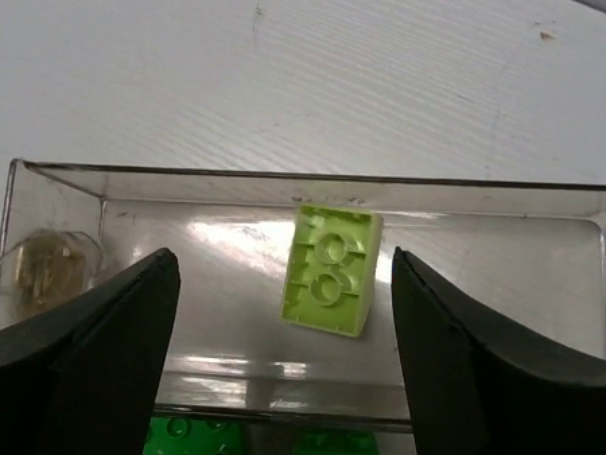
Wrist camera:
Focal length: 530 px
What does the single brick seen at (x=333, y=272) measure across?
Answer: about 3.5 centimeters
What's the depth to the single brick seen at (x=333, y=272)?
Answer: about 20.4 centimeters
